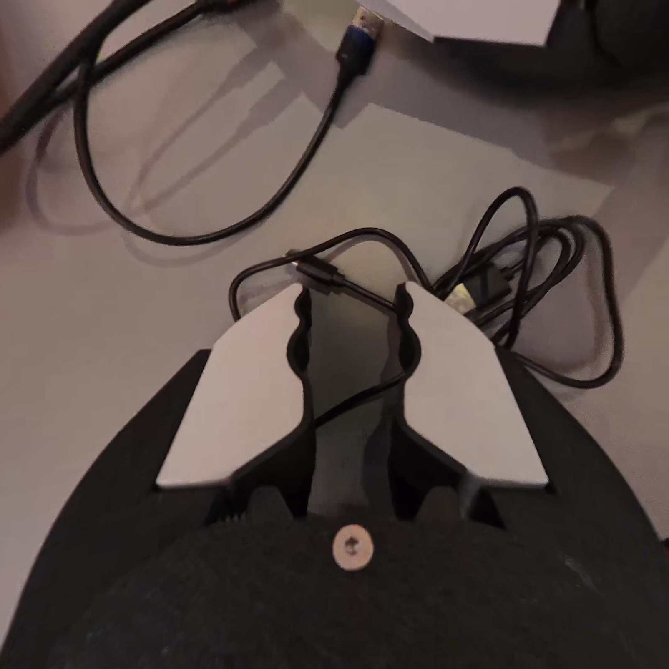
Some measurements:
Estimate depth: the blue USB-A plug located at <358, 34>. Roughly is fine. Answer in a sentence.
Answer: It's roughly 14 centimetres from the lens.
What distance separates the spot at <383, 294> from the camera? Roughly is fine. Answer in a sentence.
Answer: It's roughly 14 centimetres from the lens.
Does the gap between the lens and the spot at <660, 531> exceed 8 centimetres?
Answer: Yes
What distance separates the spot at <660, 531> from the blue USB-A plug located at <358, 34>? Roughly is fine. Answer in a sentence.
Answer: It comes to 24 centimetres.
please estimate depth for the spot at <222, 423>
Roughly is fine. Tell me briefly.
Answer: Depth: 8 centimetres.
